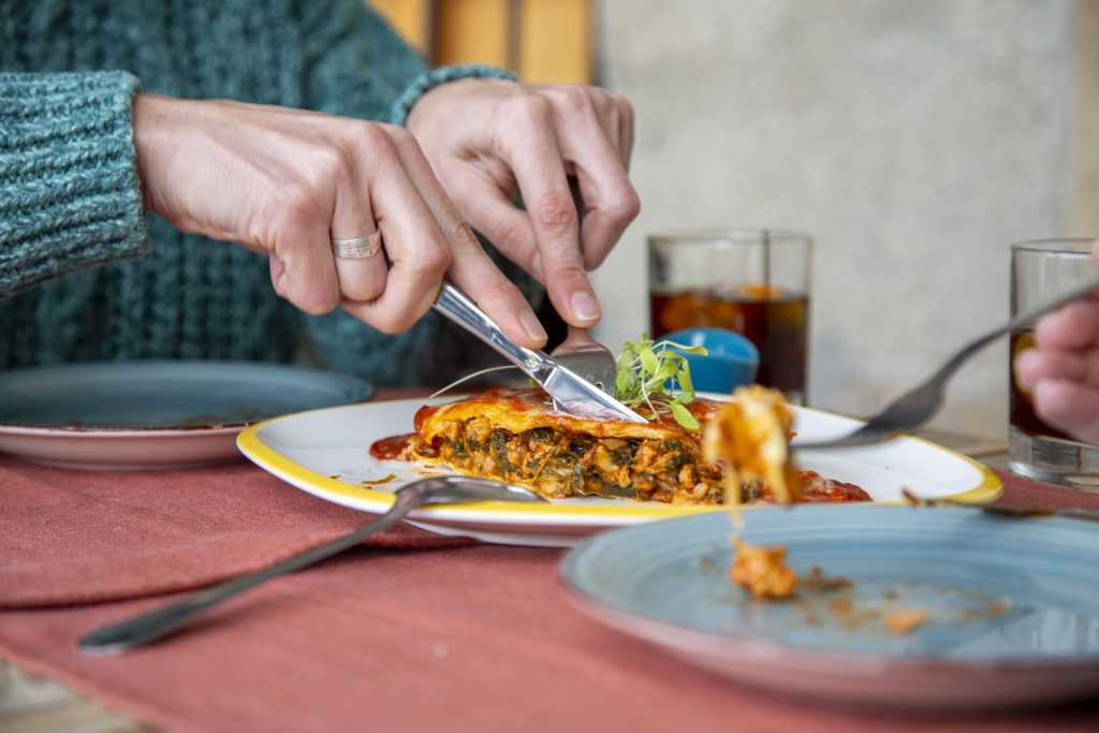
Range to pixel (287, 137)? [meters]
0.663
Depth to the knife @ (536, 364), please. [meters]
0.659
Distance, the knife @ (536, 364) to the lasagna slice @ (568, 450)? [meters]
0.040
When you look at this picture and think about how far things are from the camera, which would you say is nearer, the lasagna slice or pixel (779, 588)?
pixel (779, 588)
Could you tell me how far apart pixel (287, 137) and pixel (732, 361) really are? [meters]
0.247
Give me the difference in range between pixel (732, 361) and pixel (668, 538), the first being farther. [meters]
0.302
Pixel (668, 538) is how far from pixel (779, 588)? [meters]
0.038
